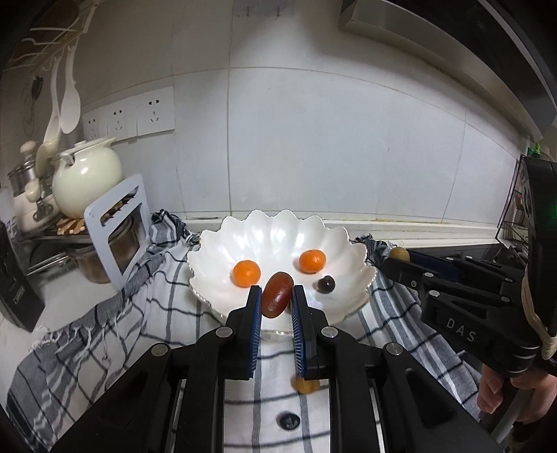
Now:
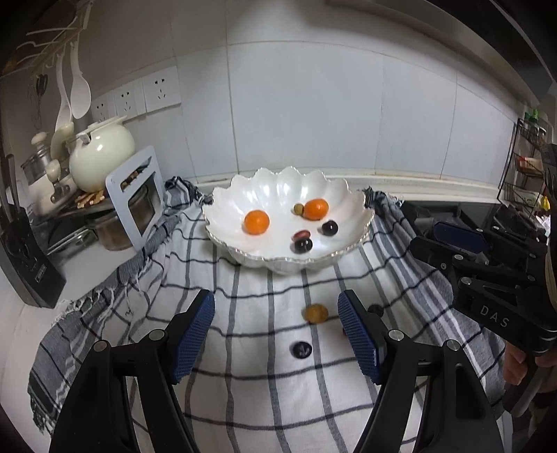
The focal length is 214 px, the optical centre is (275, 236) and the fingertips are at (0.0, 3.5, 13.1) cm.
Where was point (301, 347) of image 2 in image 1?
[289, 420]
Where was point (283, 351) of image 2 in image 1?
[269, 421]
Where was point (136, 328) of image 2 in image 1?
[113, 378]
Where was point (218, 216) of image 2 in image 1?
[205, 263]
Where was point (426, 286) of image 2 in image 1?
[425, 349]
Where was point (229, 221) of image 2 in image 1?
[216, 269]
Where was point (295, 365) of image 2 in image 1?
[281, 436]
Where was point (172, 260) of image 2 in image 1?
[152, 307]
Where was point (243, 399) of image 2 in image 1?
out of view
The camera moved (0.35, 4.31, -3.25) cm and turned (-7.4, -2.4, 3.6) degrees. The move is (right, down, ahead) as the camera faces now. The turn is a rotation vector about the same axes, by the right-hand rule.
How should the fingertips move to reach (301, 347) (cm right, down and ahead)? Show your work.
Match in image 1: (289, 420)
Lens distortion: too large to triangulate
Estimated depth ≈ 21.7 cm
Right of the camera ≈ 2.9 cm
Down from the camera ≈ 12.5 cm
Offset = (right, down, depth) − fingertips = (2.9, 12.5, 21.7) − (0.0, 3.5, 13.1) = (2.9, 9.0, 8.6) cm
Would the fingertips close on that exact spot? no
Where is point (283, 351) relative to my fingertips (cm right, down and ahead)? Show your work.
Match in image 1: (269, 421)
Lens distortion: too large to triangulate
Estimated depth ≈ 22.5 cm
Right of the camera ≈ 0.9 cm
Down from the camera ≈ 13.4 cm
Offset = (right, down, depth) − fingertips = (0.9, 13.4, 22.5) − (0.0, 3.5, 13.1) = (0.9, 9.9, 9.4) cm
Would the fingertips close on that exact spot? no
